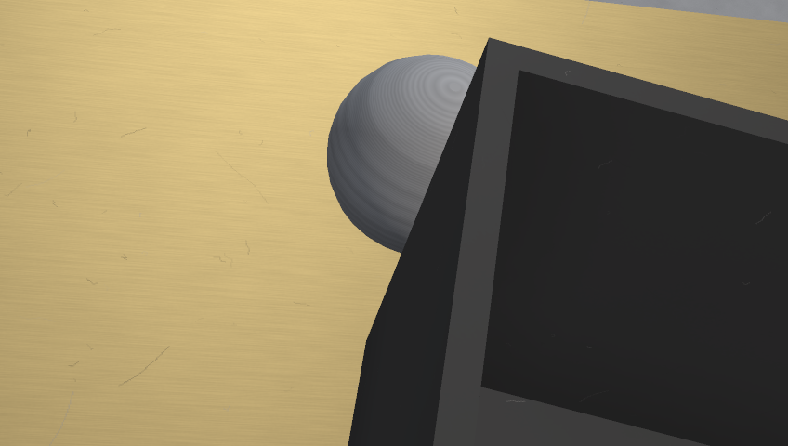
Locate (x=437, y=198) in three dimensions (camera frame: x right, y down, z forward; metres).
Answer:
(0.010, -0.006, 0.449)

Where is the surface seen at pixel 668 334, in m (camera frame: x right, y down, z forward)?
(0.071, 0.029, 0.492)

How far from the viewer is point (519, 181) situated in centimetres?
45.6

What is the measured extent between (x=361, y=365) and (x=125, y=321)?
6.5 centimetres

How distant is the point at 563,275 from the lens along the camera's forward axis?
0.479 meters

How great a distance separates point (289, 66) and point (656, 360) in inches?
6.12

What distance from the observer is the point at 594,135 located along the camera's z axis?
17.37 inches

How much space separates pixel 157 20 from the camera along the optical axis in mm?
581

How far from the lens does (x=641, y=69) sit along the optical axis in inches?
24.48

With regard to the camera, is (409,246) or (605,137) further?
(409,246)

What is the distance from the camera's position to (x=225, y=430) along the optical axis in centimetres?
49.2

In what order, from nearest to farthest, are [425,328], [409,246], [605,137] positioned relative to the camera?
[425,328], [605,137], [409,246]

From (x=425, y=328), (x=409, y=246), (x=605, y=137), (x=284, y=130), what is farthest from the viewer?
(x=284, y=130)

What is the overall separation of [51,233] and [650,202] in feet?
0.552

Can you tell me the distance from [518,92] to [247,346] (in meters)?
0.121

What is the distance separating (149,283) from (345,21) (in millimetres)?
128

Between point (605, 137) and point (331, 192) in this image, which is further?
point (331, 192)

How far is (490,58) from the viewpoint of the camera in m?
0.429

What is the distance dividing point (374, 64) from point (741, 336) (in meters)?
0.162

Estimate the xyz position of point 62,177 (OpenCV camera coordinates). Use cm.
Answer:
(-9.3, -1.3, 53.3)

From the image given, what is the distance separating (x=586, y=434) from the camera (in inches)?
20.34

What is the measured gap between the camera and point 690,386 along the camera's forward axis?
0.506 metres
